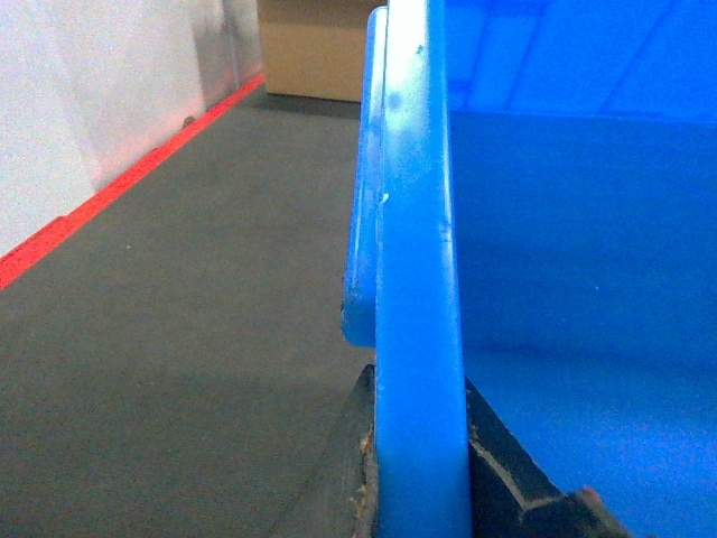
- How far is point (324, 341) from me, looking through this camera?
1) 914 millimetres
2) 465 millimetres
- 2
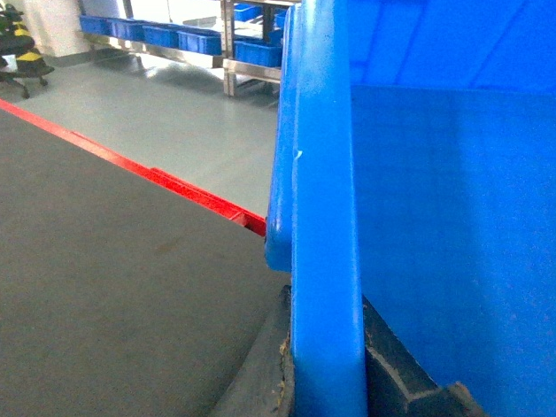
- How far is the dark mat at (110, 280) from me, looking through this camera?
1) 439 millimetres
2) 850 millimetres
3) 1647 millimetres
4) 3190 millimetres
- 1
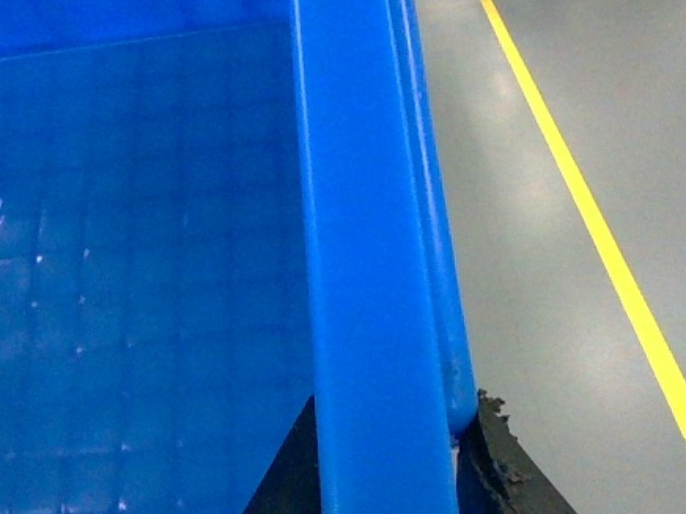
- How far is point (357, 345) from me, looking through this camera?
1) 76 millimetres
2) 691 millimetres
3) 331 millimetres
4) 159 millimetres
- 1
